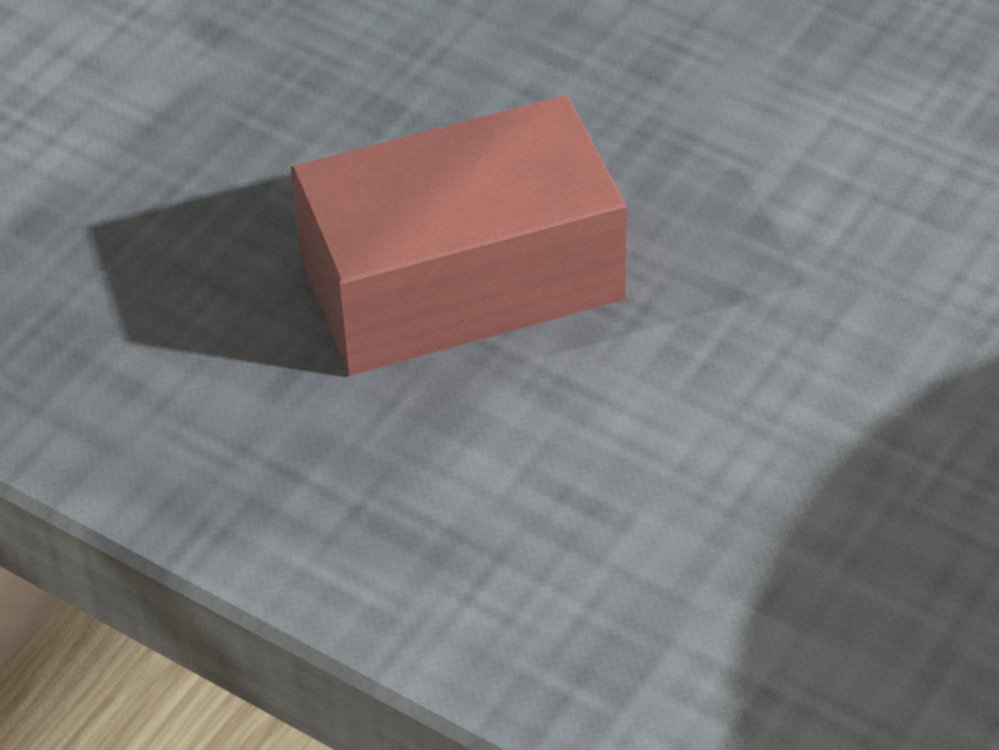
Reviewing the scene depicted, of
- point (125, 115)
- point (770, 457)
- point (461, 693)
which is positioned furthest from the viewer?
point (125, 115)

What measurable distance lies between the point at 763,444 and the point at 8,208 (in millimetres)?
165

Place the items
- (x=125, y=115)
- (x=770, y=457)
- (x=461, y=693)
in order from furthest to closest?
(x=125, y=115) > (x=770, y=457) > (x=461, y=693)

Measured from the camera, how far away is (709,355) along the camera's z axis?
53.3cm

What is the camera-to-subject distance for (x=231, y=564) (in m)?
0.502

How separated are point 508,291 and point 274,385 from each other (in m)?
0.049

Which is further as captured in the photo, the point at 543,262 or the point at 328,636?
the point at 543,262

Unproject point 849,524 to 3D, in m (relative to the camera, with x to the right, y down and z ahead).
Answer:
(0.065, 0.028, 0.505)

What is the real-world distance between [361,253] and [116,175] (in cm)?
7.9

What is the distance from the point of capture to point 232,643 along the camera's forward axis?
0.503m

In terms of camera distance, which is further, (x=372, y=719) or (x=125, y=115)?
(x=125, y=115)

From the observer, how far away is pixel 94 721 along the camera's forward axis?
1613 mm

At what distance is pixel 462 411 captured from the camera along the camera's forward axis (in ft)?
1.722

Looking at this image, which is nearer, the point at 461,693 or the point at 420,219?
the point at 461,693

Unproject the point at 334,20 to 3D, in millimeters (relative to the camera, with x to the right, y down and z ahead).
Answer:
(-36, -78, 599)

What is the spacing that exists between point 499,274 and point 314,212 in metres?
0.038

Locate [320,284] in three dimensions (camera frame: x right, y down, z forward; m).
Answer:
(-0.035, -0.018, 0.534)

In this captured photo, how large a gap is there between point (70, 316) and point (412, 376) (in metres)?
0.071

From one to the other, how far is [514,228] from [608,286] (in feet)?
0.094

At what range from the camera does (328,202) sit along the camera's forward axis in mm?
524

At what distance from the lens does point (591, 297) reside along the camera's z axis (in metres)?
0.538

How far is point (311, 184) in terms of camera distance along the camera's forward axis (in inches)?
20.75

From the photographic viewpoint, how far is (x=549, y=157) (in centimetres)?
53.0
